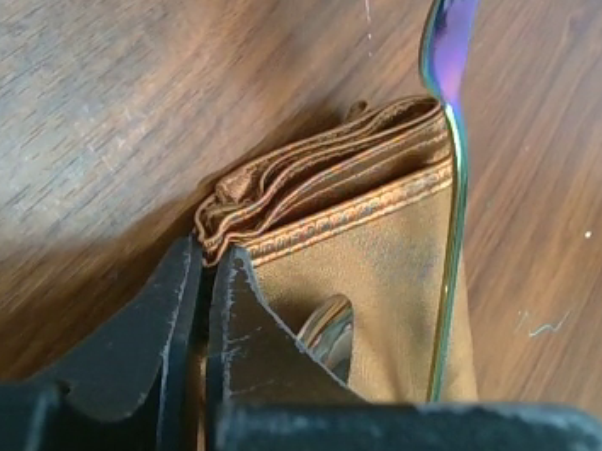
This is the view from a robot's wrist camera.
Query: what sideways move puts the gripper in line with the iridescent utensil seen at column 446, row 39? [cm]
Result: Best guess: 5.3 centimetres right.
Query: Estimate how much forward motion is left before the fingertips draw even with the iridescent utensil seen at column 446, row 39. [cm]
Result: The iridescent utensil seen at column 446, row 39: 3.6 centimetres.
